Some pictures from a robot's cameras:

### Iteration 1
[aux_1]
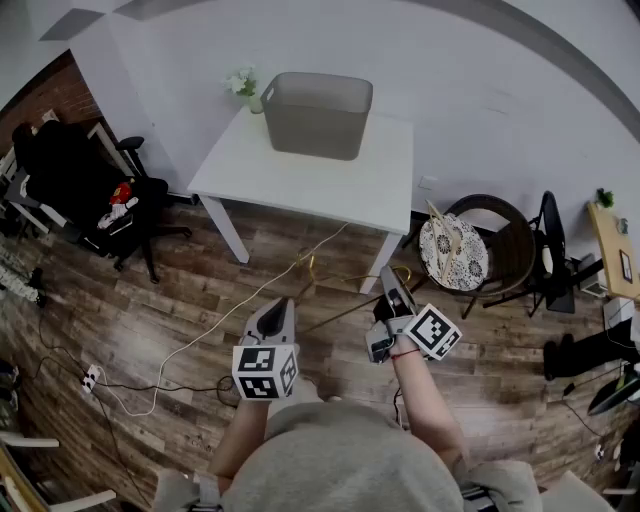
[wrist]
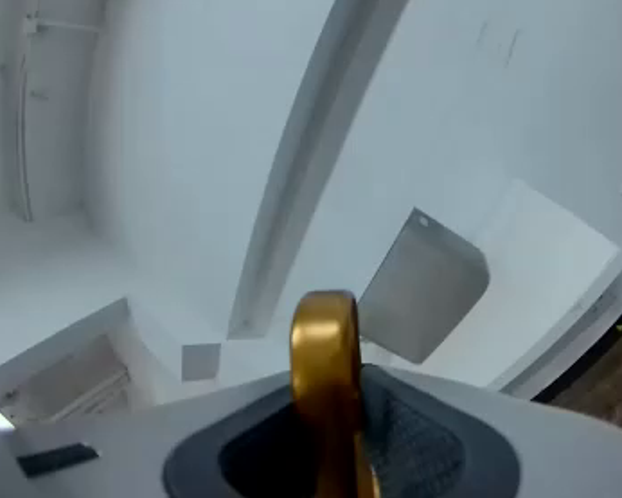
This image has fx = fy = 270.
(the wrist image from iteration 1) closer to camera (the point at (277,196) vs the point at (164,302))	point at (277,196)
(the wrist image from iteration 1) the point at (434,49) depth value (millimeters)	641

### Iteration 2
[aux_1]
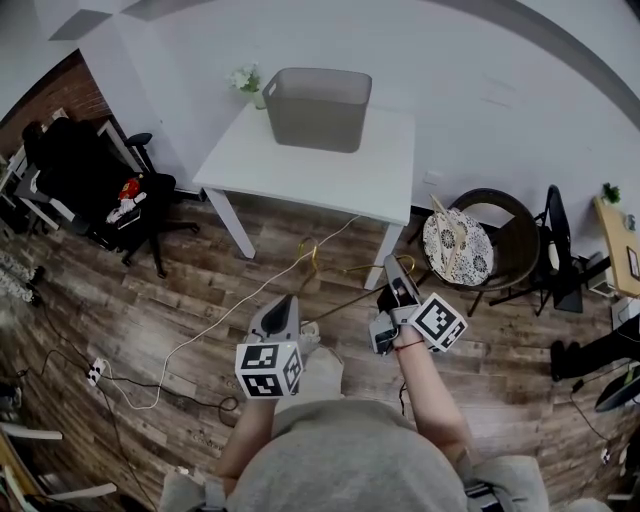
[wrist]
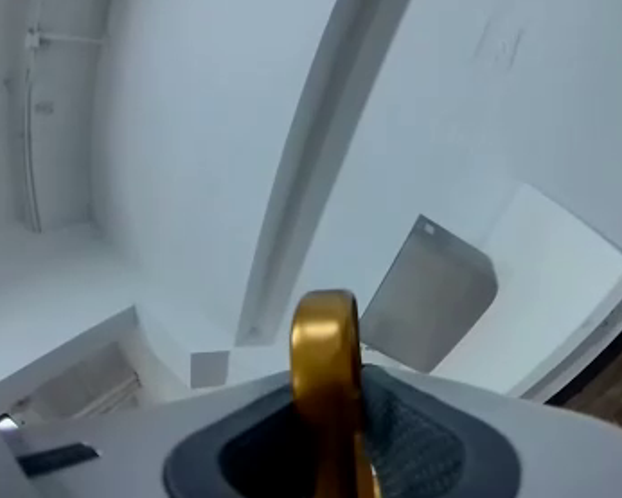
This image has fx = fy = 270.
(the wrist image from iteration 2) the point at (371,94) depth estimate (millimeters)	813
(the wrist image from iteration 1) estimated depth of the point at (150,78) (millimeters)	919
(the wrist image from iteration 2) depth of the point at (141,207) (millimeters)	1384
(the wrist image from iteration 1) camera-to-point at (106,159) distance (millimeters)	1184
